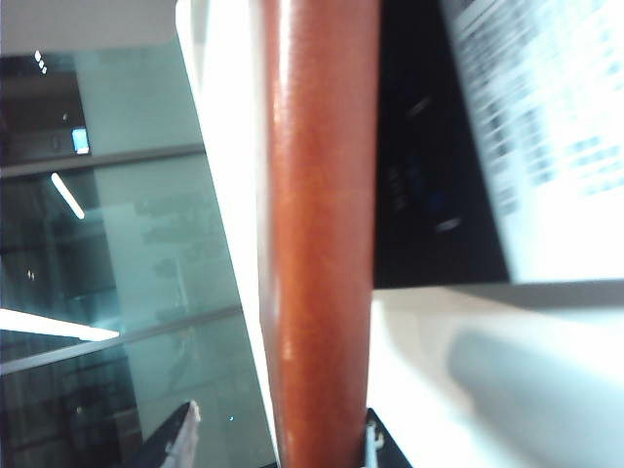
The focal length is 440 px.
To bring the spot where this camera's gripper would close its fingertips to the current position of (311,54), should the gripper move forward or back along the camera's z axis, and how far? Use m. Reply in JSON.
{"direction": "back", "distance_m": 0.018}

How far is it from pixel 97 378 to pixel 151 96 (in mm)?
1835

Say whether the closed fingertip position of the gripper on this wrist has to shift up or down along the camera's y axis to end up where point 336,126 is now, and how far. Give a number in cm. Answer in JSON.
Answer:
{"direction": "up", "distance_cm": 5.7}

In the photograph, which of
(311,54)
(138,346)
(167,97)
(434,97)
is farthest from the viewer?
(167,97)

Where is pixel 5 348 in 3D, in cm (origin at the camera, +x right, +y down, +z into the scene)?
(-186.8, 69.4, 265.5)

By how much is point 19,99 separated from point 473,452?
11.638 ft

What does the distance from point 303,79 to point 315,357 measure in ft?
0.175

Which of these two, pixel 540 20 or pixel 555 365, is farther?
pixel 555 365

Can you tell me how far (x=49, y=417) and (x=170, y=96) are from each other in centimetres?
213.7

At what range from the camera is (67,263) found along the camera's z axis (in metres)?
2.778

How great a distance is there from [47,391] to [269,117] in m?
3.182

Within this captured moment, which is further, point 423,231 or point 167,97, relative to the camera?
point 167,97

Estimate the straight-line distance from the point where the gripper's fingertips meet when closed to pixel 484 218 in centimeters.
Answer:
6.9

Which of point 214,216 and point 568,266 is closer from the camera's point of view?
point 568,266

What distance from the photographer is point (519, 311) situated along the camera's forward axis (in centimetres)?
14.4

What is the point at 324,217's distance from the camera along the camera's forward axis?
3.29 inches

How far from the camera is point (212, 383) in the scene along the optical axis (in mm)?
2733

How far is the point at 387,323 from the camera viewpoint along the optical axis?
0.784 ft

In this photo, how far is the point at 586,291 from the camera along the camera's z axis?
119 mm

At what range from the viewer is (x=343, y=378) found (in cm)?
9.1

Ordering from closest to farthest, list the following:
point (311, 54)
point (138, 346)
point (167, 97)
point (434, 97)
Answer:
point (311, 54) → point (434, 97) → point (138, 346) → point (167, 97)

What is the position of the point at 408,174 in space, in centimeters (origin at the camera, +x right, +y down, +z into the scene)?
(3.0, -1.9, 14.5)

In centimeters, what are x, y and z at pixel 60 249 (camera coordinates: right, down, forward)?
(-160.4, 10.3, 278.7)

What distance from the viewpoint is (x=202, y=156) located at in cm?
295.7

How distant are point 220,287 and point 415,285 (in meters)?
2.781

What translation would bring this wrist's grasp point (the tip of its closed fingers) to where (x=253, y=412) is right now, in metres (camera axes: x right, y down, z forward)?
(-0.385, 1.078, 2.658)

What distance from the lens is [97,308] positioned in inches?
108.04
